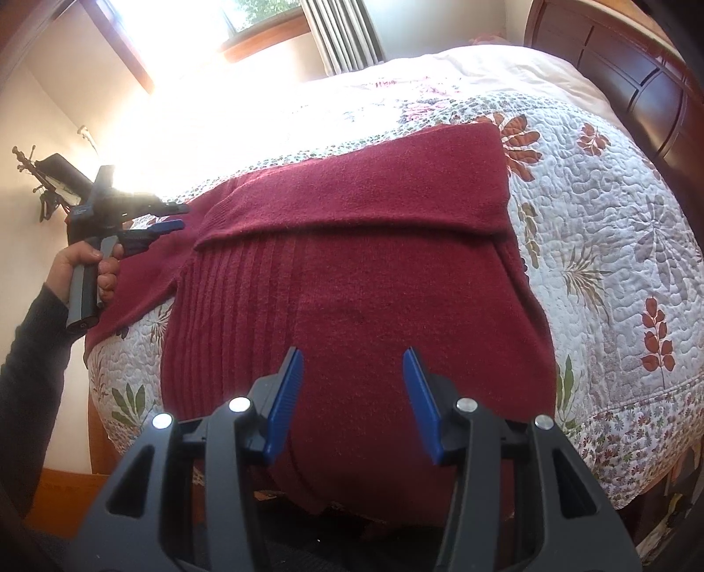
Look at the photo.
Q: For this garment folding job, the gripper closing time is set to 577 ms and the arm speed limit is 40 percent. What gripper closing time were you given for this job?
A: 577 ms
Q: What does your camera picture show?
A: A dark red knitted garment lies partly folded on a bed with a patterned quilt, with a hand-held gripper at the left.
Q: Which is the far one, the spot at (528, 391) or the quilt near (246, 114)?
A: quilt near (246, 114)
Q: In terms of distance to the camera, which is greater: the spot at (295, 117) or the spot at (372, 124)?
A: spot at (295, 117)
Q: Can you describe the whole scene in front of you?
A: A dark red knitted garment is spread on a bed covered by a white quilt with leaf and flower patterns, beside a dark wooden headboard. On the left, a hand holds a black gripper near the garment, and bright light comes through a window behind the bed. Two gripper jaws with blue pads are in the foreground.
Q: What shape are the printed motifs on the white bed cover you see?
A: Leaf and flower shapes
